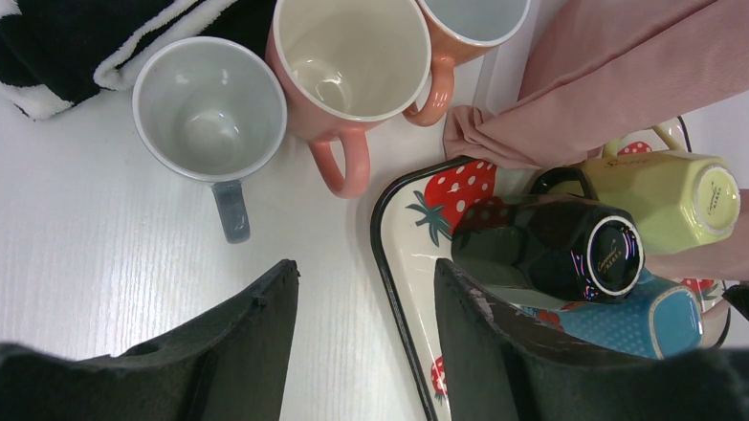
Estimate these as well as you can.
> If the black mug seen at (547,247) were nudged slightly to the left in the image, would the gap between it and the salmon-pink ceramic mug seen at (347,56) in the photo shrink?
yes
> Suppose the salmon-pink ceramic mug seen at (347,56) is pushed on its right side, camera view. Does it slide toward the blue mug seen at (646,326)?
no
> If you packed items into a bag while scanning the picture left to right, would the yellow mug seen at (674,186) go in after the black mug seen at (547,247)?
yes
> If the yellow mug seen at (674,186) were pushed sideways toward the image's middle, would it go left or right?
left
